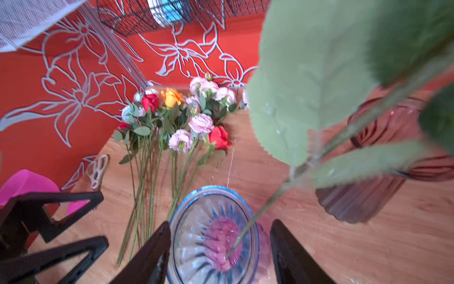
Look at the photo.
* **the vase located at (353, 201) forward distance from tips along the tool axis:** 120mm.
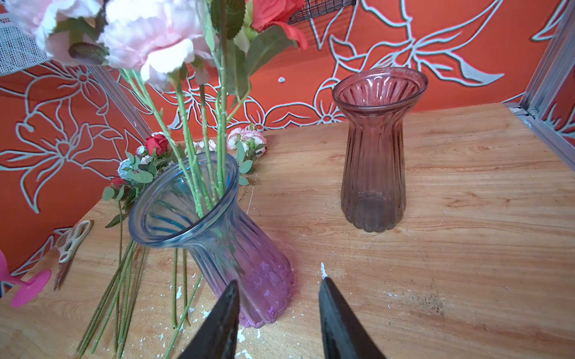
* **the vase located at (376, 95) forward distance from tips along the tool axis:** 222mm.
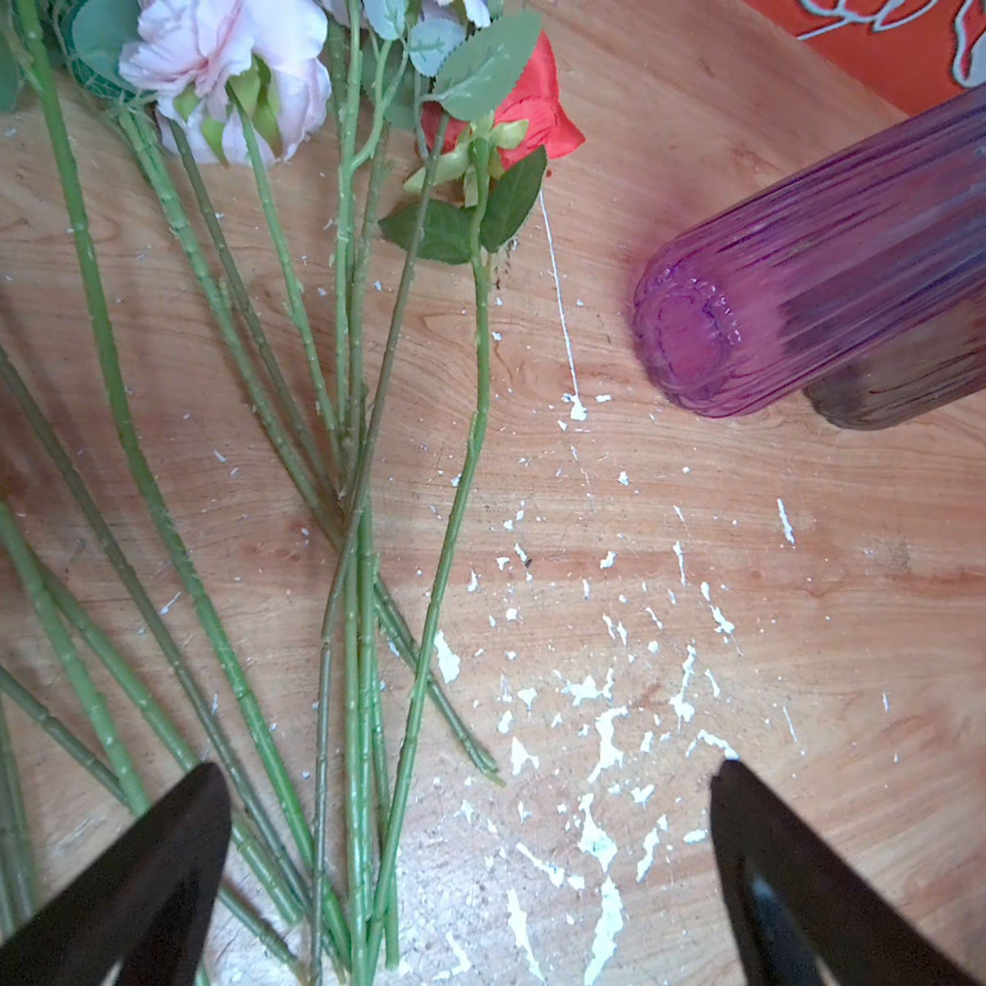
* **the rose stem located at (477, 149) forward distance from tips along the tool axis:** 232mm.
